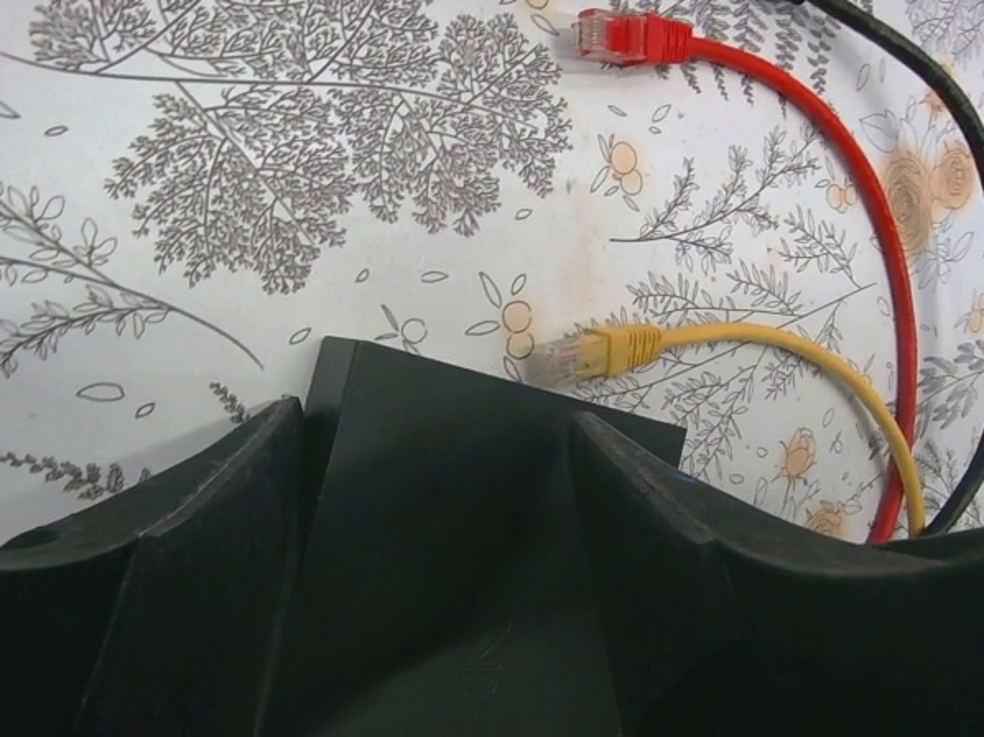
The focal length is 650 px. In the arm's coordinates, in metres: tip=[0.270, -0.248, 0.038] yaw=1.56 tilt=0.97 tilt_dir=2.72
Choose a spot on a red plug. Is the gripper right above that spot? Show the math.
Red plug: pixel (619, 38)
Spot straight below the gripper: (438, 426)
Gap right in the picture ≈ 0.061 m
Gap up in the picture ≈ 0.106 m
Picture right, in the arm's axes = (cos(yaw), sin(yaw)) = (cos(1.56), sin(1.56)) = (0.011, 1.000)
Picture up, in the arm's axes = (-sin(yaw), cos(yaw)) = (-1.000, 0.011)
Move = gap right * picture right + gap up * picture up = 0.061 * (0.011, 1.000) + 0.106 * (-1.000, 0.011) = (-0.105, 0.062) m
Goal = tip + move = (0.270, -0.248) + (-0.105, 0.062) = (0.165, -0.186) m
Distance to move = sqrt((-0.105)^2 + 0.062^2) = 0.122 m
Lined up (within 0.02 m)? 0.122 >= 0.02, so no
